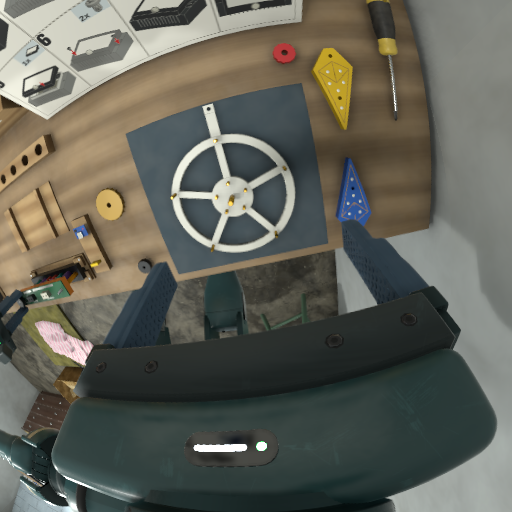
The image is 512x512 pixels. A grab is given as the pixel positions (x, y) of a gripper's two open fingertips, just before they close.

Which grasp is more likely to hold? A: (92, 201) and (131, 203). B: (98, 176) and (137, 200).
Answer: A

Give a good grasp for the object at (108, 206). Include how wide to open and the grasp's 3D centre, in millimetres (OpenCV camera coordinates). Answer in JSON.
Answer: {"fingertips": [[109, 226], [114, 179]], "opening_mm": 83, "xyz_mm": [-235, -85, 352]}

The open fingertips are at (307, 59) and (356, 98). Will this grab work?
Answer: Yes

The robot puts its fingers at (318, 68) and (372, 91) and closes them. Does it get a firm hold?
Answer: No

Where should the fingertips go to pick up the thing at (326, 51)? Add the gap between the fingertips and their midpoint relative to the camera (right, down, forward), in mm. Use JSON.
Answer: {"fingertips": [[299, 75], [358, 86]], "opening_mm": 85, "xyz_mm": [101, -238, 270]}

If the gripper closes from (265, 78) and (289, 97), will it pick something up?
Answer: No

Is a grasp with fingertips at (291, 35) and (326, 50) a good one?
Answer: No

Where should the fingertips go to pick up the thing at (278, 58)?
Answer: [[265, 48], [301, 62]]

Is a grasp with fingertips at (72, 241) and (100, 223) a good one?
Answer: Yes

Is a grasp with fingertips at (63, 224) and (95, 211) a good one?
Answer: No

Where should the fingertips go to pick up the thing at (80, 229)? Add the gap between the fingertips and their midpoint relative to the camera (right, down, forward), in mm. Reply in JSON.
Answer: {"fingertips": [[80, 248], [103, 240]], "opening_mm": 62, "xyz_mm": [-298, -20, 384]}

